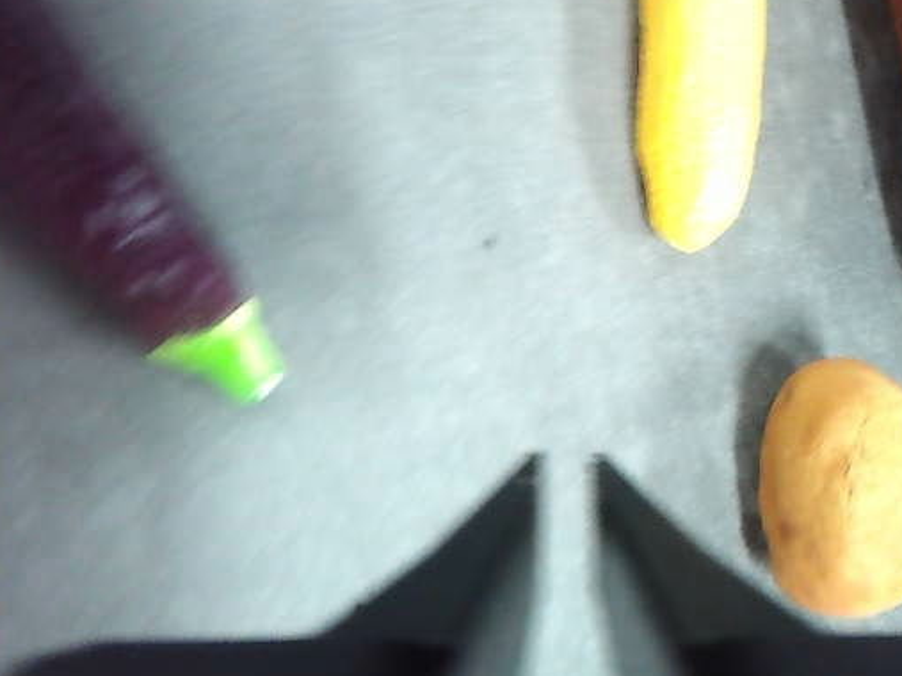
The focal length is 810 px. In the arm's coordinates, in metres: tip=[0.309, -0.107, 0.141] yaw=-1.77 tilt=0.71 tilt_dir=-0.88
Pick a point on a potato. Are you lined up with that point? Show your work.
Potato: at (847, 472)
Going straight down, the gripper lands at: (368, 472)
Error right in the picture ≈ 0.149 m
Error up in the picture ≈ -0.001 m
Picture right, in the arm's axes = (cos(yaw), sin(yaw)) = (cos(-1.77), sin(-1.77)) = (-0.198, -0.980)
Picture up, in the arm's axes = (-sin(yaw), cos(yaw)) = (0.980, -0.198)
Move = error right · picture right + error up · picture up = 0.149 · (-0.198, -0.980) + (-0.001) · (0.980, -0.198) = (-0.030, -0.146) m
Goal = tip + move = (0.309, -0.107) + (-0.030, -0.146) = (0.279, -0.253) m
Distance to move = √((-0.030)² + (-0.146)²) = 0.149 m
Lined up (within 0.02 m)? 0.149 ≥ 0.02, so no
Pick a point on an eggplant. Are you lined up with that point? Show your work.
Eggplant: at (77, 178)
Going straight down, the gripper lands at: (368, 472)
Error right in the picture ≈ -0.079 m
Error up in the picture ≈ 0.069 m
Picture right, in the arm's axes = (cos(yaw), sin(yaw)) = (cos(-1.77), sin(-1.77)) = (-0.198, -0.980)
Picture up, in the arm's axes = (-sin(yaw), cos(yaw)) = (0.980, -0.198)
Move = error right · picture right + error up · picture up = -0.079 · (-0.198, -0.980) + 0.069 · (0.980, -0.198) = (0.083, 0.064) m
Goal = tip + move = (0.309, -0.107) + (0.083, 0.064) = (0.392, -0.043) m
Distance to move = √(0.083² + 0.064²) = 0.105 m
Lined up (within 0.02 m)? 0.105 ≥ 0.02, so no
